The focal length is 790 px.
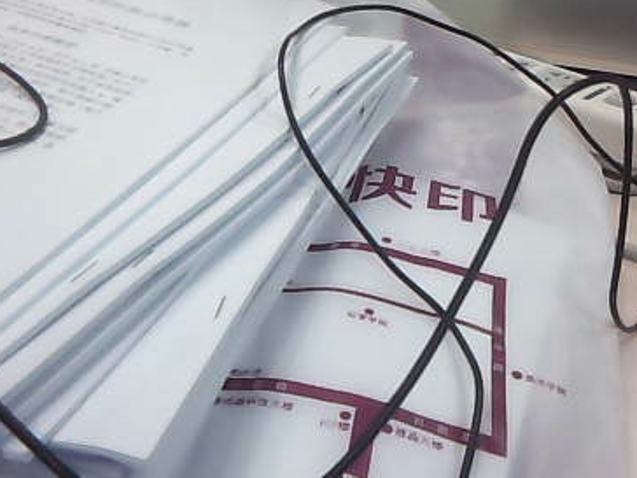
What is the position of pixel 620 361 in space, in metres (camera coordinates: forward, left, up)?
(0.351, -0.131, -0.053)

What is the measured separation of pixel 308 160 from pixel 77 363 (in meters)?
0.13

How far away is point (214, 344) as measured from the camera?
0.768ft

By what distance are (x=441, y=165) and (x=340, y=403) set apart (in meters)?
0.18

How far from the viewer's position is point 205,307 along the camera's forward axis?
24.7 cm

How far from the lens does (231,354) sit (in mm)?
251

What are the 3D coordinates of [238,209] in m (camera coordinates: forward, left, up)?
(0.280, 0.028, 0.011)

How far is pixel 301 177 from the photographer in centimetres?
31.4

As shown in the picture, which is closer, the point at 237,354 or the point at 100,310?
the point at 100,310

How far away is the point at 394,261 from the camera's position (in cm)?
33.5

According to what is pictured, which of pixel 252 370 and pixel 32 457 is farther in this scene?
pixel 252 370

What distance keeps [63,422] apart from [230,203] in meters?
0.10

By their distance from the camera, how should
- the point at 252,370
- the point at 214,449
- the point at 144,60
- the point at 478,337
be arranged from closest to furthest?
the point at 214,449
the point at 252,370
the point at 478,337
the point at 144,60

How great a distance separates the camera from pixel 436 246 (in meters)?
0.35

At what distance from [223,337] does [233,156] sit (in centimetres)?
8.4

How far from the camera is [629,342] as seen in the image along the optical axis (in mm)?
362

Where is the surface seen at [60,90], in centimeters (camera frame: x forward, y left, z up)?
(32.1, 10.5, 6.1)

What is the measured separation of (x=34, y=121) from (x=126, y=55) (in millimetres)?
71

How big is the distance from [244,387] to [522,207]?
185 millimetres

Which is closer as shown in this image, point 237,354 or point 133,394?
point 133,394

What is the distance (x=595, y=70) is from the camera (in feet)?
2.12

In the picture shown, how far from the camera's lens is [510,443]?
270 millimetres

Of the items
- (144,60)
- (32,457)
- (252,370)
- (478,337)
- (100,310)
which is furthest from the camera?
(144,60)
